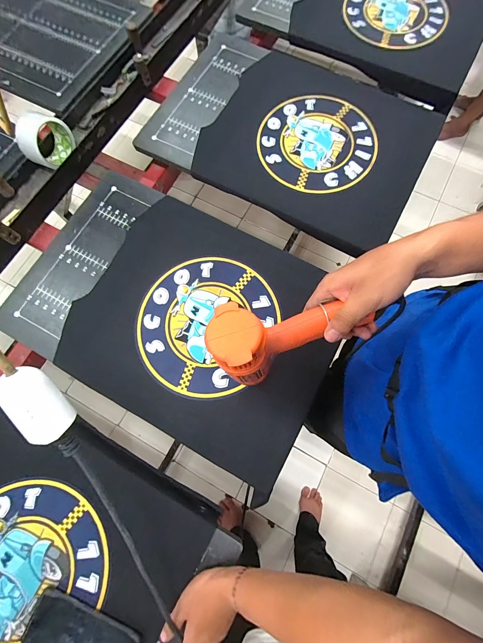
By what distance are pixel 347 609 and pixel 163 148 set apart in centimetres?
81.2

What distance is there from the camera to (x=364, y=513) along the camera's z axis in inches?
47.84

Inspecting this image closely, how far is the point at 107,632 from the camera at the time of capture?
0.40 metres

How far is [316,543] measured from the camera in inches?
42.19

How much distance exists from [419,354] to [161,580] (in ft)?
1.56

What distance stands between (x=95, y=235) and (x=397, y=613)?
70.6 cm

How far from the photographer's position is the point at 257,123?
678 mm

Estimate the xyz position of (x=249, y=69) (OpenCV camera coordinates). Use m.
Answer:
(0.020, -0.627, 0.690)

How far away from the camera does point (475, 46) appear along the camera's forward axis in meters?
0.67

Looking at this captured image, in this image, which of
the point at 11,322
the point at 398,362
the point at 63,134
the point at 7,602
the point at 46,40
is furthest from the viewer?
the point at 46,40

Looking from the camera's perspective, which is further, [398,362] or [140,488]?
[140,488]

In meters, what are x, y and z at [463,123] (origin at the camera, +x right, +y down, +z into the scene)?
(1.330, -1.188, 1.671)

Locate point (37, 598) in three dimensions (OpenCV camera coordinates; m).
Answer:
(-0.304, 0.414, 0.416)

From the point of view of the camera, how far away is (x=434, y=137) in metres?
0.63

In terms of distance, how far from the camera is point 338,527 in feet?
3.95

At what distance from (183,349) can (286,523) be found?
1139 millimetres

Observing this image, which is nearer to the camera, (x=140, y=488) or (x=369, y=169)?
(x=140, y=488)

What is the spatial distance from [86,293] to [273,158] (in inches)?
19.38

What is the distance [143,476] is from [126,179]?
0.60m

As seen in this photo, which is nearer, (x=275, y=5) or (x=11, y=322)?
(x=11, y=322)

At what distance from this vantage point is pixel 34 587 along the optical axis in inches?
16.54

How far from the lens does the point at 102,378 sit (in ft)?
1.64

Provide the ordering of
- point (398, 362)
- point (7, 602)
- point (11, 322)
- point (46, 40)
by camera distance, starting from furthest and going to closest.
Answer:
point (46, 40) → point (11, 322) → point (7, 602) → point (398, 362)
